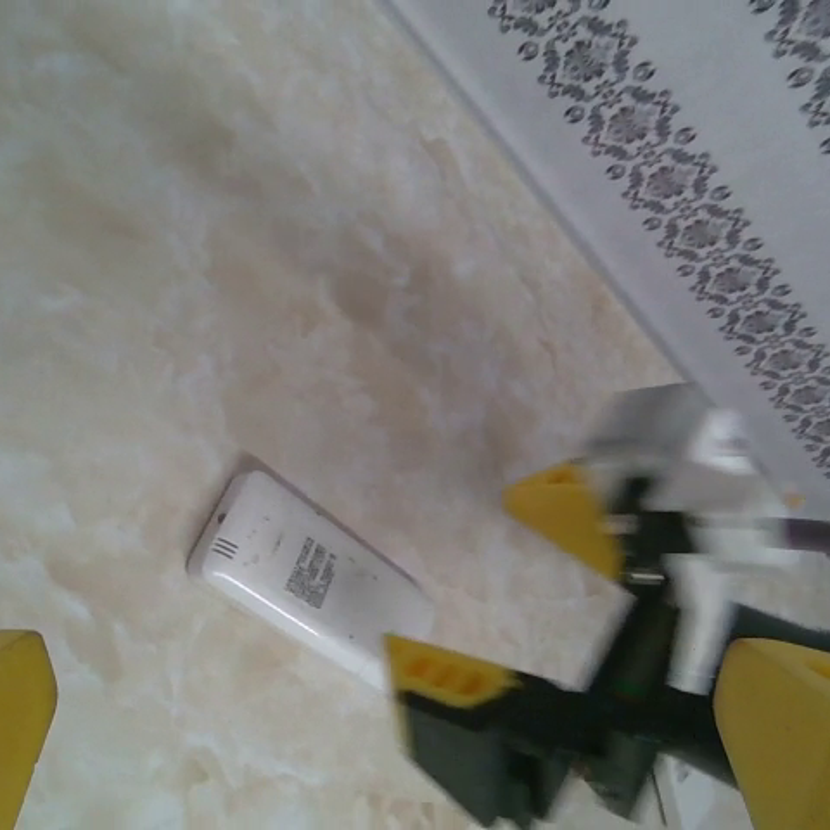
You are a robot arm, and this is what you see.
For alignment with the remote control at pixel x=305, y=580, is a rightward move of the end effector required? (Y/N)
N
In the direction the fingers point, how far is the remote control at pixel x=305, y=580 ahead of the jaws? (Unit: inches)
6.5 in
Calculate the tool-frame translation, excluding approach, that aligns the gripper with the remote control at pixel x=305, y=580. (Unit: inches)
1.3 in to the left; 4.7 in down
